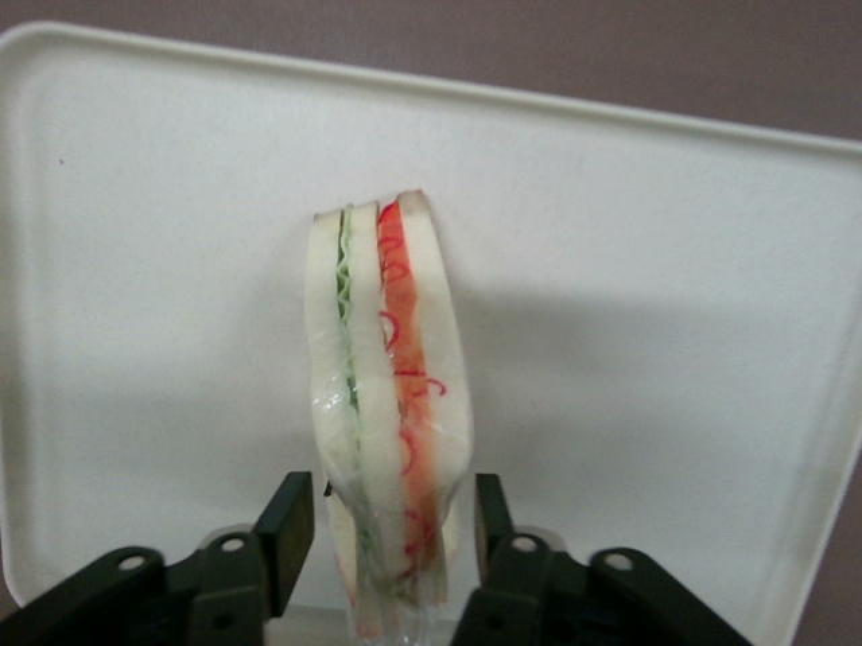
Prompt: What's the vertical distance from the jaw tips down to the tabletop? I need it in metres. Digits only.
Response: 0.073

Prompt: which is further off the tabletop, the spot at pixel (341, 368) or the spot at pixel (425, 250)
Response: spot at pixel (341, 368)

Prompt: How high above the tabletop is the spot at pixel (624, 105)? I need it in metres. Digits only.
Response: 0.000

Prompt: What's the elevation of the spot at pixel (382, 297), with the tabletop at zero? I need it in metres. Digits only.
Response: 0.053

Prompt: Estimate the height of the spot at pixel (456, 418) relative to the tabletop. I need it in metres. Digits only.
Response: 0.080

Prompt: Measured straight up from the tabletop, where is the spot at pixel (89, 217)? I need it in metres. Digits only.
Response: 0.000

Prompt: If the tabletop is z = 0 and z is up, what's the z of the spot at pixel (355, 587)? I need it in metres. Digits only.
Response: 0.086

